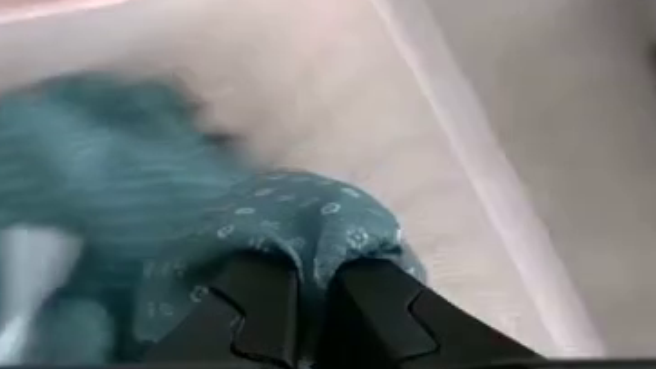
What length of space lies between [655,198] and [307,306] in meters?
2.26

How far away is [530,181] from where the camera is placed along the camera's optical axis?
1.82 meters

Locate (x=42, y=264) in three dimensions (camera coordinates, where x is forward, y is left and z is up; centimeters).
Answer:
(24.3, 12.3, -3.5)

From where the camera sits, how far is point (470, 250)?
1.018ft

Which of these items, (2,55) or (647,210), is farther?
(647,210)

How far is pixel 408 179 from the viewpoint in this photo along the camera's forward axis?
321 mm

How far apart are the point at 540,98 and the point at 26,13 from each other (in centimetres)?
190.4

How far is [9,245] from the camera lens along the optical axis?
0.24 meters

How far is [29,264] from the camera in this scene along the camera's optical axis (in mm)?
240

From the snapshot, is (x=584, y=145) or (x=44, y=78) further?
(x=584, y=145)

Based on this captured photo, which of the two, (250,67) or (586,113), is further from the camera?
(586,113)

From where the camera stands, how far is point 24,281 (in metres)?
0.24

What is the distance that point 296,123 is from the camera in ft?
1.18

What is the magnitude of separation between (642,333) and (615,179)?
1.564 ft

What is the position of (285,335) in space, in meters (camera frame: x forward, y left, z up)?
(0.066, 0.005, -0.017)

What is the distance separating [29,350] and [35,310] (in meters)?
0.02

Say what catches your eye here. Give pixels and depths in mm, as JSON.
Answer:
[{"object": "teal cloth", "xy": [305, 236], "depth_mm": 92}]

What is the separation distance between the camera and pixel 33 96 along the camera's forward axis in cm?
28.5
